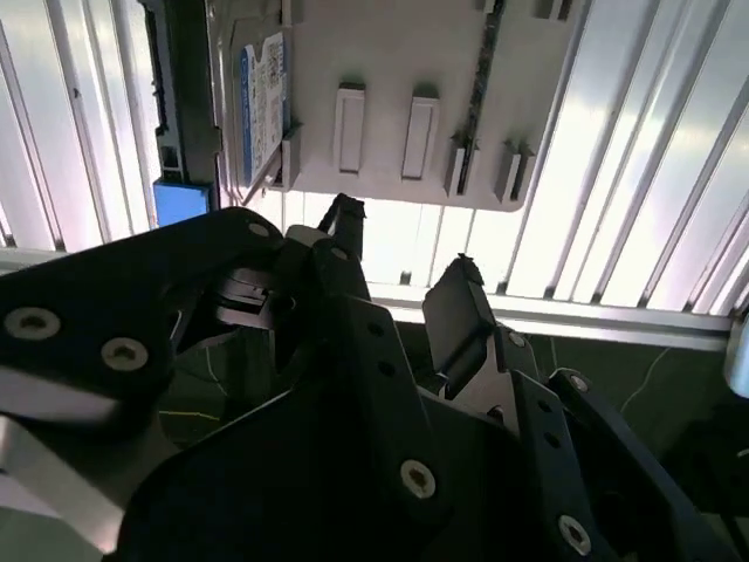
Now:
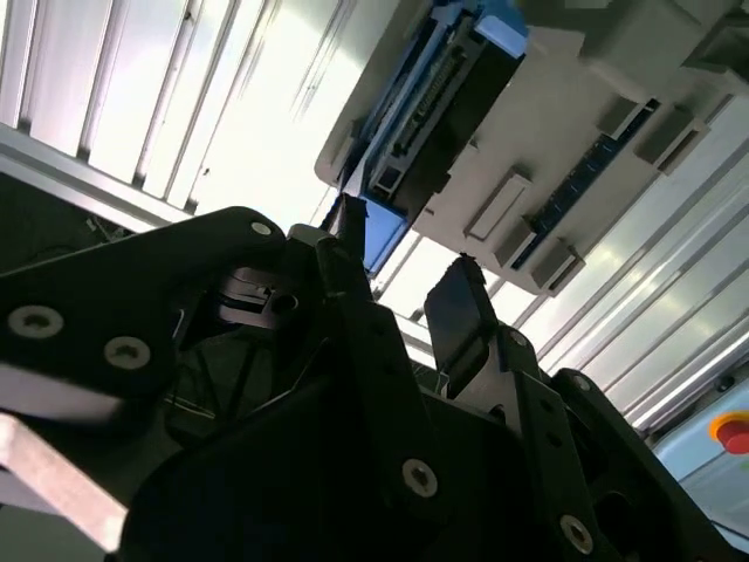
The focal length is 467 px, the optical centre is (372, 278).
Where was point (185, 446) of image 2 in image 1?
on the gripper
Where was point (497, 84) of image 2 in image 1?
[195, 21]
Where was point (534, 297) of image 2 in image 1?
[519, 215]
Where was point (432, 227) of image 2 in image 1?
[365, 187]
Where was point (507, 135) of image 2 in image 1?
[390, 63]
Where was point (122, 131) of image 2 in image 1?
[76, 214]
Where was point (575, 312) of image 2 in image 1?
[570, 213]
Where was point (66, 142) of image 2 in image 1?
[43, 241]
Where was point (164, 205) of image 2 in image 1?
hidden
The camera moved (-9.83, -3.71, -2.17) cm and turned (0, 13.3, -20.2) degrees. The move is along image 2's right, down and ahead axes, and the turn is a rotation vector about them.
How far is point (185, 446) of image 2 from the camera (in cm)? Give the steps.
In image 1: it moves with the camera, so can't triangulate
Depth by eye ≈ 6.6 cm
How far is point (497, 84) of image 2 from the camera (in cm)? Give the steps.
In image 1: (195, 21)
Lens distortion: small
Corrected for the turn = (195, 21) rotated by (0, -13.3, 20.2) degrees = (176, -74)
Disparity in x = 176 - 497 = -321 px
Pixels from centre = 176 - 372 = -196 px
Depth = (focal length * move right - pixels from centre * move ahead) / disparity = (467 * (-9.83) - (-196) * (-2.17)) / (-321) = (-4590.61 - 425.32) / (-321) = -5015.93 / (-321) = 15.6 cm
